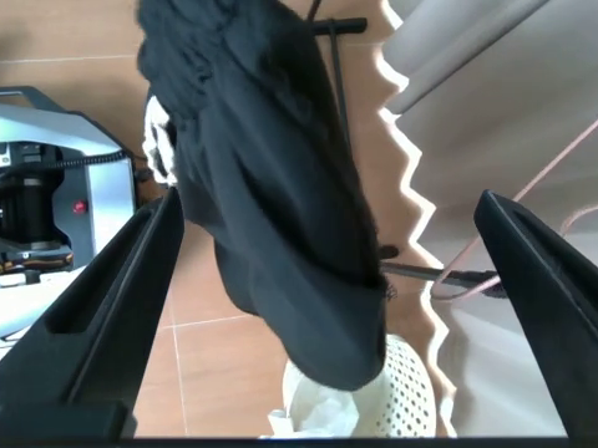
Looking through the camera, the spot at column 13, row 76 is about 115.0 centimetres away.
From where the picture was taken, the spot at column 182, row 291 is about 118.5 centimetres away.
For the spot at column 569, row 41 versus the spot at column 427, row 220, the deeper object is the spot at column 427, row 220.
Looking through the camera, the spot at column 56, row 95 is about 117.1 centimetres away.
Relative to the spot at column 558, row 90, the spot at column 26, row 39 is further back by 50.2 centimetres.
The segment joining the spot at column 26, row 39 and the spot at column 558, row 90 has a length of 136.0 centimetres.
